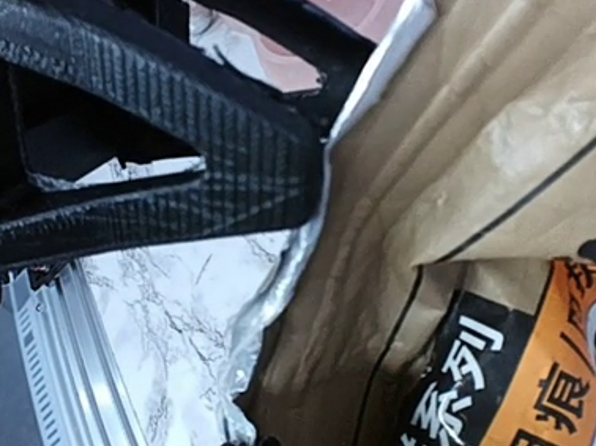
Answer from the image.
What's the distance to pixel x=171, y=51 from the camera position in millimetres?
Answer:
around 66 millimeters
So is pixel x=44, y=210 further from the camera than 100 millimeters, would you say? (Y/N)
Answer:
N
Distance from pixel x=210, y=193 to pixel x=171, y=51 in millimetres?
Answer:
around 20 millimeters
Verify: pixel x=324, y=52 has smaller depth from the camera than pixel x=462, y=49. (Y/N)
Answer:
N
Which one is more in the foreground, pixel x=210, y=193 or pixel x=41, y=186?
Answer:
pixel x=210, y=193
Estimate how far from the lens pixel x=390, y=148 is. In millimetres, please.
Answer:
around 88 millimeters
